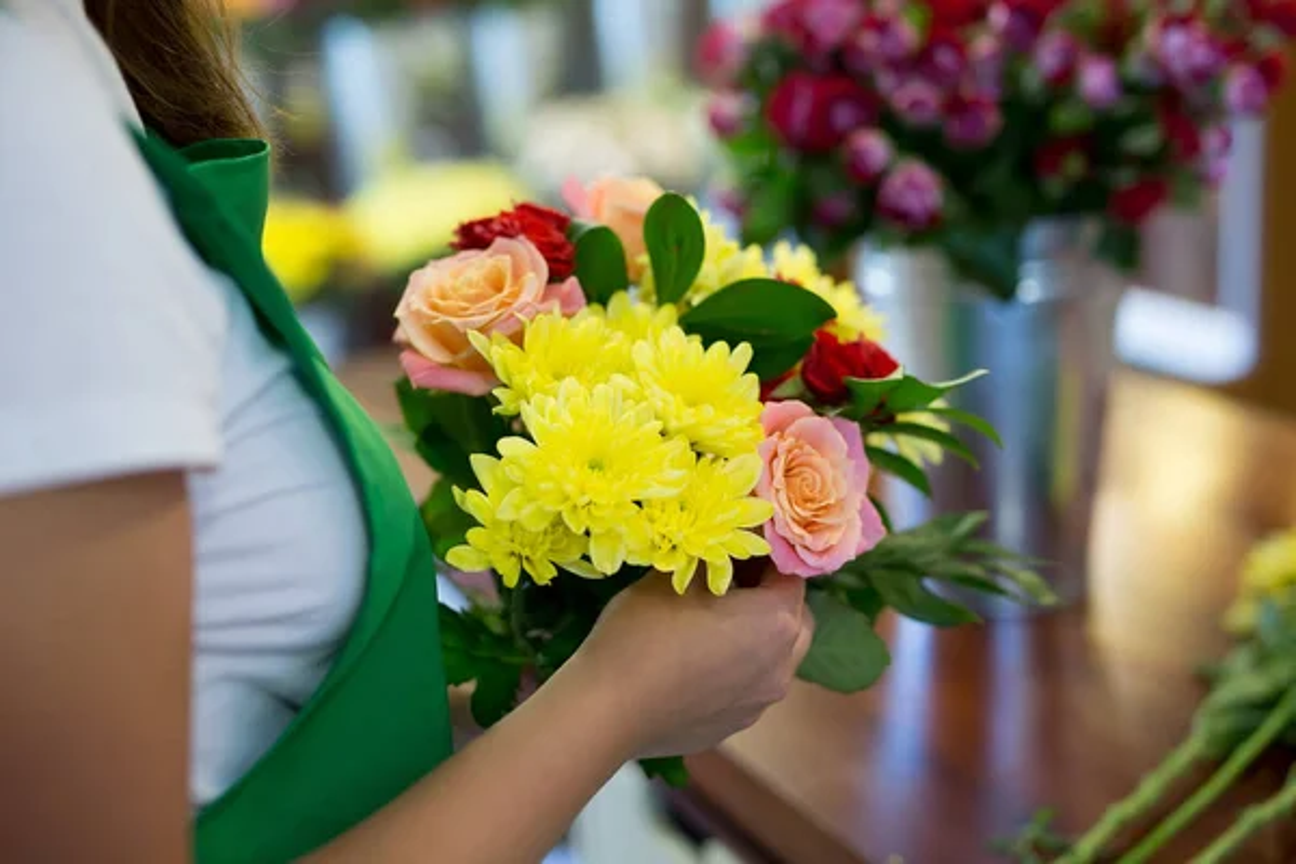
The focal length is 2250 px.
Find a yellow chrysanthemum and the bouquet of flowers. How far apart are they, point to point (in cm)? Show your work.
Yellow chrysanthemum: at (592, 467), depth ≈ 90.0 cm
Bouquet of flowers: at (668, 439), depth ≈ 90.8 cm
Offset across the image ≈ 3.2 cm
Depth offset = 90.8 - 90.0 = 0.8 cm
Straight-line distance = sqrt(offset across the image^2 + depth offset^2) = sqrt(3.2^2 + 0.8^2) = 3.3 cm
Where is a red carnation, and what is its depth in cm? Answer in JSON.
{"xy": [530, 230], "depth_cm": 100.8}
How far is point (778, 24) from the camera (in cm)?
140.6
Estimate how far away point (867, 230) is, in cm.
140.6
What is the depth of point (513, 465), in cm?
90.2
